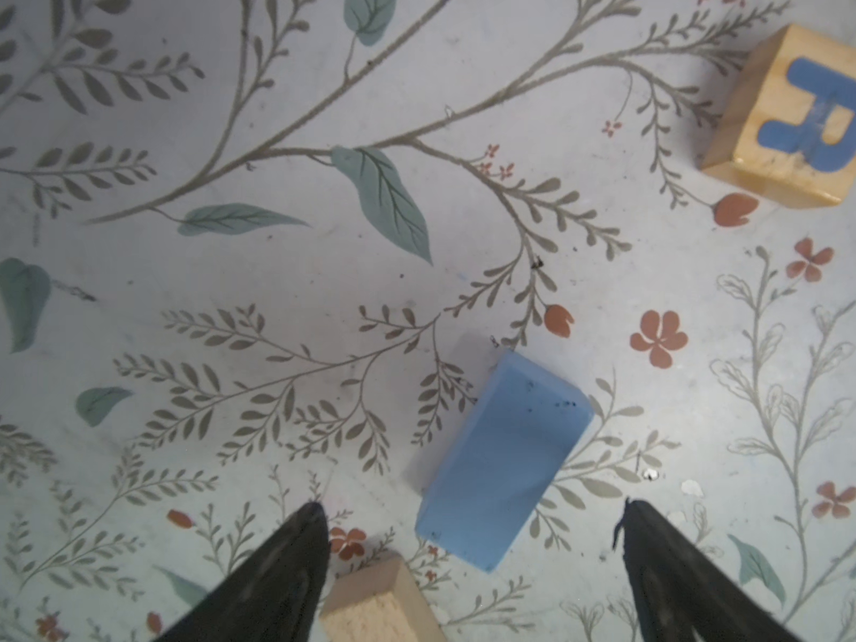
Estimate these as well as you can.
Would the blue block at (530, 418) have to move leftward in the image to sit directly above or below the tan wood block at (377, 607)? Yes.
Would moving the tan wood block at (377, 607) a bit to the right, as the camera sees it, bring it sideways closer to the lettered cube at (812, 99)? Yes.
Measuring the gap starting at the lettered cube at (812, 99) and ending at the gripper, which direction would the ruler point, from the camera's view, left or right? Left.
If this photo were turned upside down, which would then appear higher in it: the tan wood block at (377, 607) or the blue block at (530, 418)? The tan wood block.
